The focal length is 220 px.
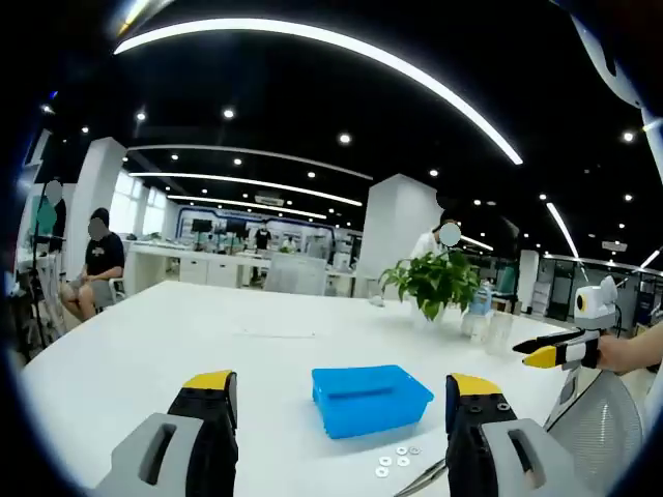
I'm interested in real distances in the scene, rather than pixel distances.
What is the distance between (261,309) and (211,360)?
43.6 cm

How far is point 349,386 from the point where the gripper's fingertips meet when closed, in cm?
27.2

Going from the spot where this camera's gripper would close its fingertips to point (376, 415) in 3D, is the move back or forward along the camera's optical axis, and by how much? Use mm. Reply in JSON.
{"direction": "forward", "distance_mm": 125}

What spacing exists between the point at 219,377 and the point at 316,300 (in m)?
1.008

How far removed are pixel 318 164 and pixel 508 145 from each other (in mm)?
3066

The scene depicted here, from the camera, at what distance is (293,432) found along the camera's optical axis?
232 mm

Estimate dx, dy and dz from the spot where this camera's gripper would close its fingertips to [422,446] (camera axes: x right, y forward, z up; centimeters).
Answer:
(10.8, 10.0, -19.0)

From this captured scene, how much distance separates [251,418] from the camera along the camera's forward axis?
237 mm

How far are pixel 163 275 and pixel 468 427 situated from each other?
3910mm

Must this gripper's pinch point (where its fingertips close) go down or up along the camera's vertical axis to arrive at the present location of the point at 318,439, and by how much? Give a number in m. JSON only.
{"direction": "down", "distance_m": 0.169}

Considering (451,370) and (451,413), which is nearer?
(451,413)

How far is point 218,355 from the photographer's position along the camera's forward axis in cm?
38.5

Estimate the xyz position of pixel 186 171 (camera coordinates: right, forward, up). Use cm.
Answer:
(-345.3, 358.8, 217.2)

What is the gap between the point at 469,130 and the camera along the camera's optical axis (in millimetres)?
1913

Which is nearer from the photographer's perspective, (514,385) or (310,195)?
(514,385)

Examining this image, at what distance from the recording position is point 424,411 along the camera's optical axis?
0.904ft

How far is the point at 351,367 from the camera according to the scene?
463mm

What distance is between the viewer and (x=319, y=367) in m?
0.440

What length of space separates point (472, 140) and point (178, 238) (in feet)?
21.309

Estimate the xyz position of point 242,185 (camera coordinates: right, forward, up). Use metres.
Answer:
(-2.385, 4.582, 1.994)

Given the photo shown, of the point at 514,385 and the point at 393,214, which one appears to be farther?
the point at 393,214

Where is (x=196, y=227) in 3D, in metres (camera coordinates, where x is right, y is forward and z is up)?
(-3.492, 4.315, 1.000)

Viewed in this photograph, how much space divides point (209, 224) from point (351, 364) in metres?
5.241

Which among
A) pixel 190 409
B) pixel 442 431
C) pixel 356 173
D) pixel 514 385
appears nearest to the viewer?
pixel 190 409

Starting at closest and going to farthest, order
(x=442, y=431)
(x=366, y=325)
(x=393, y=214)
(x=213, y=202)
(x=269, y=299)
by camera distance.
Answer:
(x=442, y=431)
(x=366, y=325)
(x=269, y=299)
(x=393, y=214)
(x=213, y=202)

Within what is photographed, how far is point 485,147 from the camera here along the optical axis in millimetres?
2084

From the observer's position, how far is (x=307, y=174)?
13.999ft
